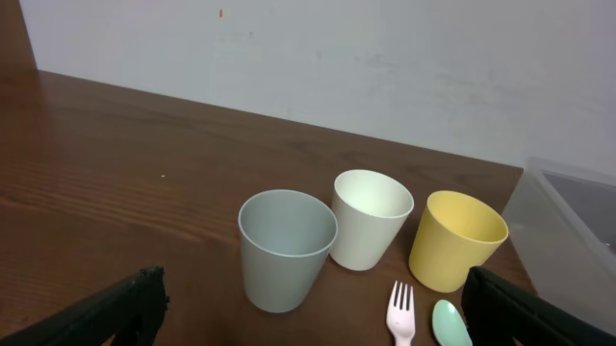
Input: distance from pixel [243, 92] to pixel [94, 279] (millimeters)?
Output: 415 mm
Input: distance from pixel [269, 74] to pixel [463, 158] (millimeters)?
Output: 411 mm
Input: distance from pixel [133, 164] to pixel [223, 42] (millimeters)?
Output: 274 mm
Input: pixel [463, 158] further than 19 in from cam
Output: yes
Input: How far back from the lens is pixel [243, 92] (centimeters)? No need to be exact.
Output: 59 cm
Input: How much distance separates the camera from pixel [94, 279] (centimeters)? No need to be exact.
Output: 26 cm
